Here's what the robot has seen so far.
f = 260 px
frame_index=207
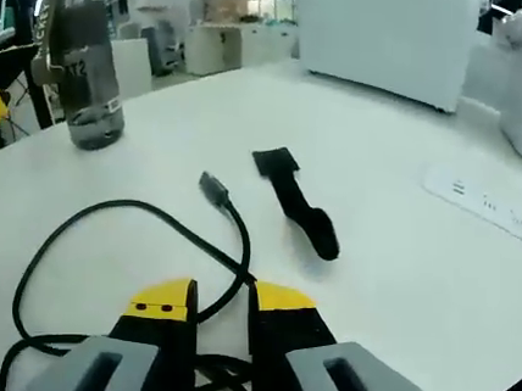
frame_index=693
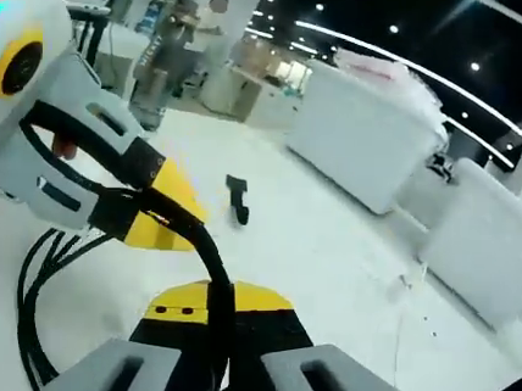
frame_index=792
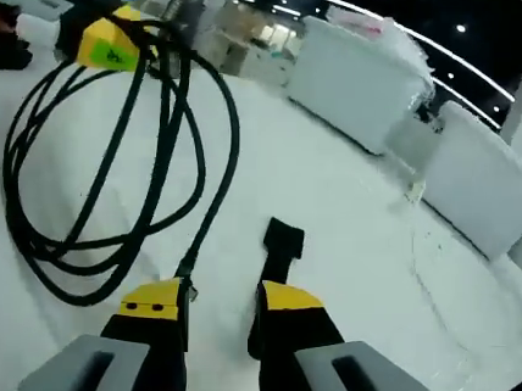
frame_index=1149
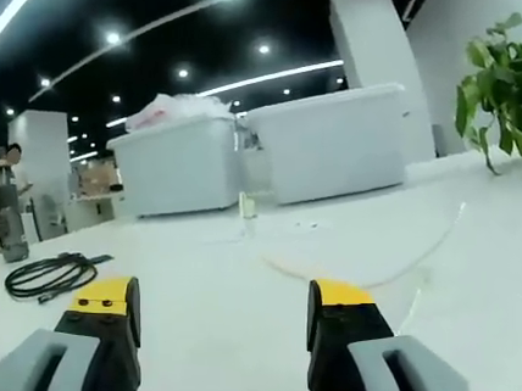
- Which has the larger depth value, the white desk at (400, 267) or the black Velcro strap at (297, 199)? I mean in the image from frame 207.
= black Velcro strap
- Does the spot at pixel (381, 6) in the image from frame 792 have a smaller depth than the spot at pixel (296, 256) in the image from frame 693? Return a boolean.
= false
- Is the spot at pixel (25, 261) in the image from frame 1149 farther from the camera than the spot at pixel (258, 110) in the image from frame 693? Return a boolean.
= false
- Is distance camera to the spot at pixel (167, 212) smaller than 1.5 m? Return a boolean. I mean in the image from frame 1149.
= true
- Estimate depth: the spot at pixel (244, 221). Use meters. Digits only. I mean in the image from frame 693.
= 0.325
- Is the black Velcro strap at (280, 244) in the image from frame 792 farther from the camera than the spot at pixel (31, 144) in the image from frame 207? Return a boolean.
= false
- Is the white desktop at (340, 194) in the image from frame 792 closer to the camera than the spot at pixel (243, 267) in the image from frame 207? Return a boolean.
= false
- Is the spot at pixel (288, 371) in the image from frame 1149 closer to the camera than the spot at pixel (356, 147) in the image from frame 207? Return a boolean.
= true
